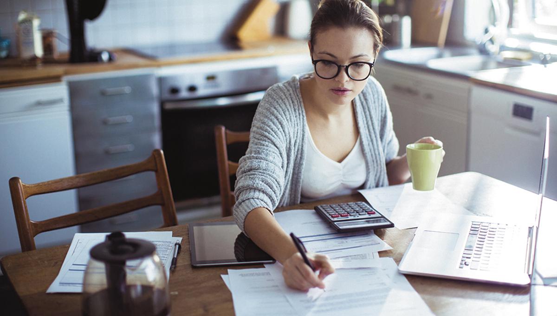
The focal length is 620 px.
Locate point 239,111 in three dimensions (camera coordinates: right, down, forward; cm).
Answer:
(-21, -25, 337)

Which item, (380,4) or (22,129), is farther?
(380,4)

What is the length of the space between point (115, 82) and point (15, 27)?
691 millimetres

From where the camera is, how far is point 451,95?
9.57 feet

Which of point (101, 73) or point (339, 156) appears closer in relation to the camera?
point (339, 156)

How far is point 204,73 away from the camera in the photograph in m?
3.22

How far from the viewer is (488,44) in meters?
3.35

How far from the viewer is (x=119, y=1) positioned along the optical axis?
3.55 m

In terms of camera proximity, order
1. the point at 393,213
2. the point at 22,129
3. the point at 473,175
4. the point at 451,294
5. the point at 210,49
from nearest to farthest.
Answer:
1. the point at 451,294
2. the point at 393,213
3. the point at 473,175
4. the point at 22,129
5. the point at 210,49

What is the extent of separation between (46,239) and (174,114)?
0.89m

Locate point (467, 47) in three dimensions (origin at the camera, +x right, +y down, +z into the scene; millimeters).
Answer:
(1104, -648, 3617)

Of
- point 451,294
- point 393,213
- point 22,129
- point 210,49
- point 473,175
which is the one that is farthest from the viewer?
point 210,49

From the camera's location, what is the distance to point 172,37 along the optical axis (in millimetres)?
3760

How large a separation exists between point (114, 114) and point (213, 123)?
0.53m

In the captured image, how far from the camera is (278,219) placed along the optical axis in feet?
4.90

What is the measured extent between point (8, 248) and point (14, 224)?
12cm

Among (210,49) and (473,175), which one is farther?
(210,49)

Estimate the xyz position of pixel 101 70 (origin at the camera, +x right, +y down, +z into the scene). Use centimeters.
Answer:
(-85, -42, 298)

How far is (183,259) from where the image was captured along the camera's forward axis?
1.31 meters

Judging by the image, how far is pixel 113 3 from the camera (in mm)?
3539

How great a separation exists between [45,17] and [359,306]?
2.88 meters

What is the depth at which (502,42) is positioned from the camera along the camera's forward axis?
134 inches

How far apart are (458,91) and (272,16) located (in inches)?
61.2
